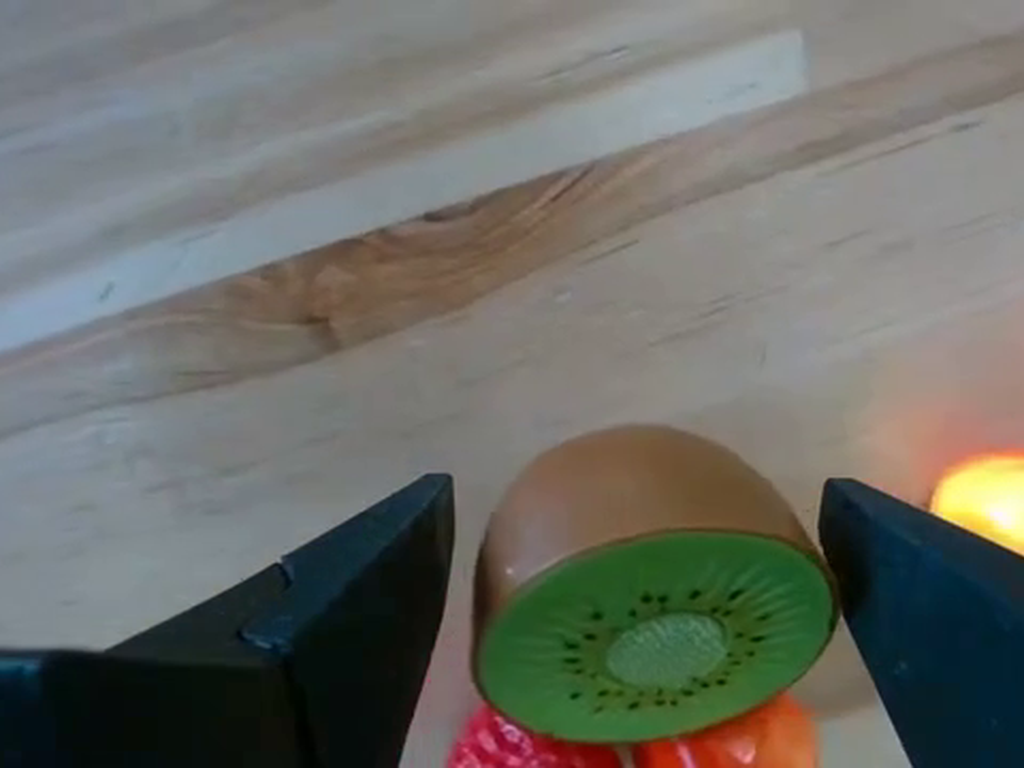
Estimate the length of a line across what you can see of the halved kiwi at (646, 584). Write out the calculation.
Actual size ≈ 4.5 cm
Edge pixels: (478, 584), (828, 584)
Apparent size = 828 − 478 = 350 px
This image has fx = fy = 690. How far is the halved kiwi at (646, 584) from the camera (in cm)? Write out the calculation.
Distance = focal length × actual size ÷ apparent size = 690 × 4.5 ÷ 350 = 8.9 cm
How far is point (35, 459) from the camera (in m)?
0.101
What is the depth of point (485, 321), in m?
0.107
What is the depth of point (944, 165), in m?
0.112
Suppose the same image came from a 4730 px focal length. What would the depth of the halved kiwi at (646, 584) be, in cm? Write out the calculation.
Distance = focal length × actual size ÷ apparent size = 4730 × 4.5 ÷ 350 = 60.8 cm
